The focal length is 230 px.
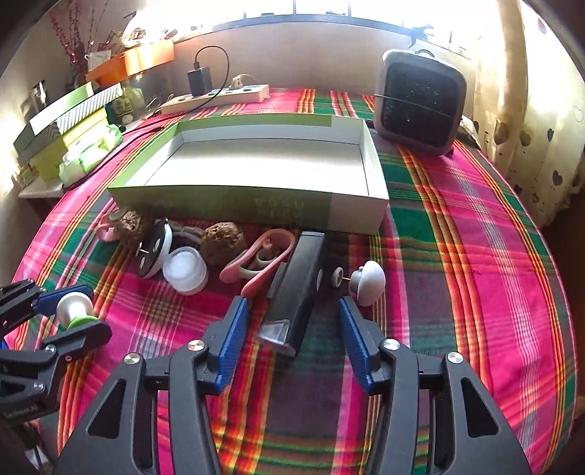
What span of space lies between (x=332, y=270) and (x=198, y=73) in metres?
0.495

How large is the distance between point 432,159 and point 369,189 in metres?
0.143

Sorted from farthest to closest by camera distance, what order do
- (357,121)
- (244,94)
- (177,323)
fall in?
(244,94) > (357,121) > (177,323)

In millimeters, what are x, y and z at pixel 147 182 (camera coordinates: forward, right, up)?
(213, -163, 72)

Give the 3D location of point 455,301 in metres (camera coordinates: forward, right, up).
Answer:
(0.122, 0.114, -0.039)

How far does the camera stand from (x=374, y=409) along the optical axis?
88 millimetres

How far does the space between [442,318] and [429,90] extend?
0.247 metres

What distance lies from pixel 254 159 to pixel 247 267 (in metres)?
0.142

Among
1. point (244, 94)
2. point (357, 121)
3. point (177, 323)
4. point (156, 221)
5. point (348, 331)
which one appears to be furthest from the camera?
point (244, 94)

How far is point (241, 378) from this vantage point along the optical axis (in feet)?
0.334

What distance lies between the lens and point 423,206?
17.9 centimetres

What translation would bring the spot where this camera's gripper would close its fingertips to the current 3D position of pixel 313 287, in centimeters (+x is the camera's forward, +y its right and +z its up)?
(-1.6, 1.0, 1.5)

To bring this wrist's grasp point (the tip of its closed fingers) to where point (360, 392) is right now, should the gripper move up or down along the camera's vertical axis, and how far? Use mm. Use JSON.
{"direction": "down", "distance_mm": 40}

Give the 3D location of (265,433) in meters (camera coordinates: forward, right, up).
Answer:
(0.083, -0.013, -0.094)

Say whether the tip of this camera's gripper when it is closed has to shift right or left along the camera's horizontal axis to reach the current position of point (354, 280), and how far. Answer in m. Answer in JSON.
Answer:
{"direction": "right", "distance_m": 0.034}

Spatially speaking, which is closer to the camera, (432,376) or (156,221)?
(432,376)

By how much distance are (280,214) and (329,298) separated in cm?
6.6

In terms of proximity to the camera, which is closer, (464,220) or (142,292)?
(142,292)

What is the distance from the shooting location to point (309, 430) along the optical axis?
0.084 m

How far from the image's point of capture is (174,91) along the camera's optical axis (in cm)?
51.9

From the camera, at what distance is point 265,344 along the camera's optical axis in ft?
0.318

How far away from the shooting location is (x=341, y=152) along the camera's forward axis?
23.1 cm

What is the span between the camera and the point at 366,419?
8.5 centimetres

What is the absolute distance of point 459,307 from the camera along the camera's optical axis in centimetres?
11.9

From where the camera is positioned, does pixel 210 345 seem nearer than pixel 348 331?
Yes

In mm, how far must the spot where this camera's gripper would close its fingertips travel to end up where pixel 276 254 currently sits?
33

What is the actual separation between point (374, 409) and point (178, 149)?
336 millimetres
